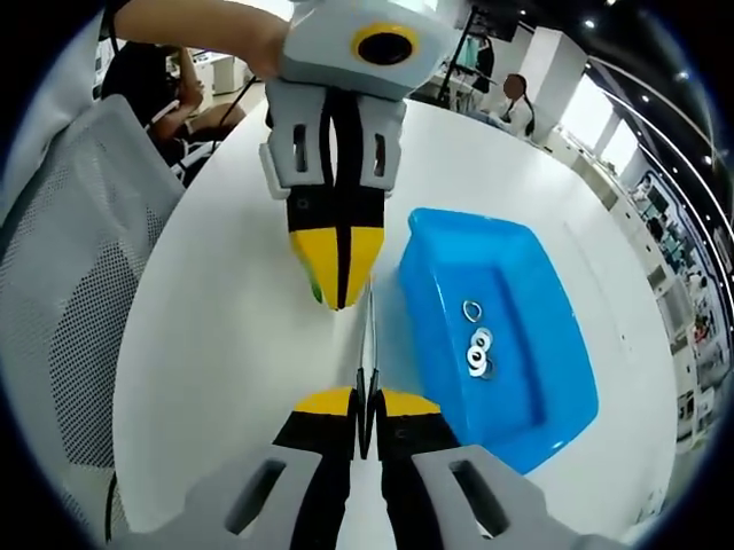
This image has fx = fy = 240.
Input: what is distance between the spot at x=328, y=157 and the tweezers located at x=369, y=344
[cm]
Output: That's roughly 11.4 cm.
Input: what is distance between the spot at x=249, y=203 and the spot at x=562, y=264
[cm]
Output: That's roughly 38.3 cm.
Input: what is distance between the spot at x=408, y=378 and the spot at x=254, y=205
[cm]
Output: That's roughly 19.4 cm.
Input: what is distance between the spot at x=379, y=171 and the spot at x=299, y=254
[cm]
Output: That's roughly 6.4 cm.
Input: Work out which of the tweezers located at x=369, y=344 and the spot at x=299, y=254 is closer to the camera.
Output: The spot at x=299, y=254 is nearer.
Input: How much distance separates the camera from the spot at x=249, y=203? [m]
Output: That's 0.200 m.
